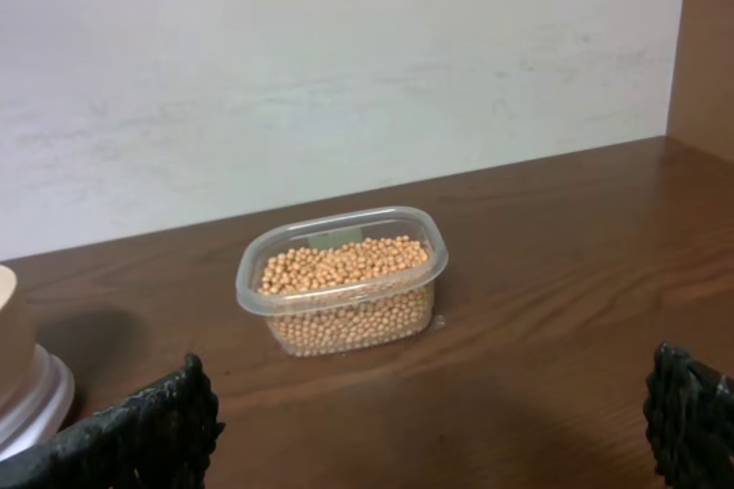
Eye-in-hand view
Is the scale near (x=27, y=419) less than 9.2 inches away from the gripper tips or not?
No.
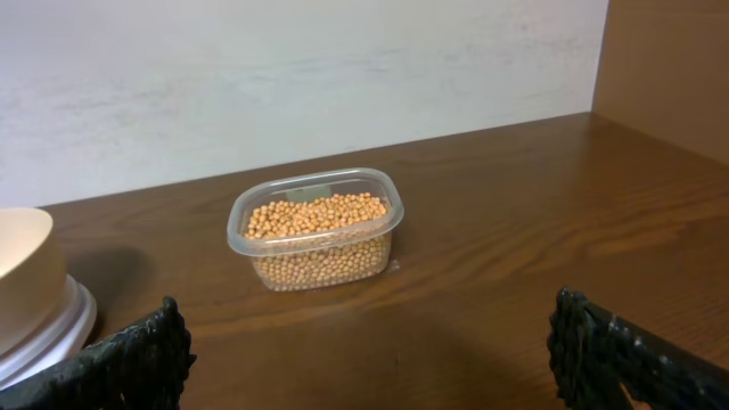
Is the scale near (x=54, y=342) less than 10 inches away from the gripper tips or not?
No.
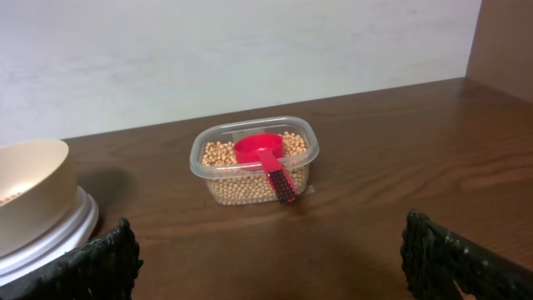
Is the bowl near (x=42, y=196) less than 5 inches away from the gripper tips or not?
No.
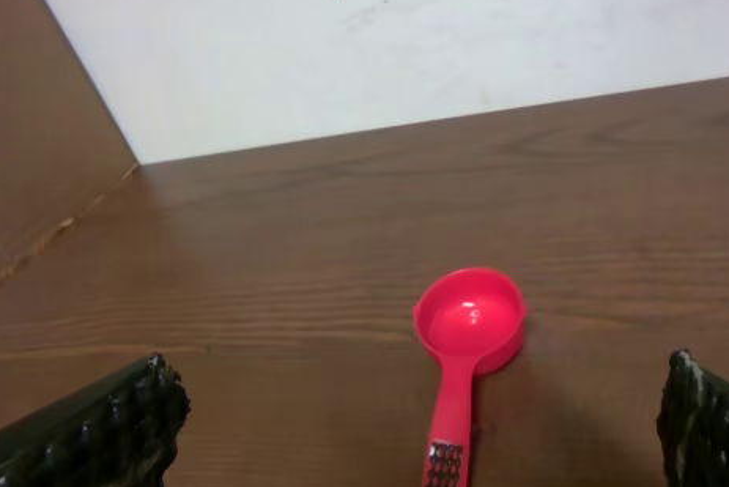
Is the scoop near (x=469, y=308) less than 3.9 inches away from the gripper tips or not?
No.
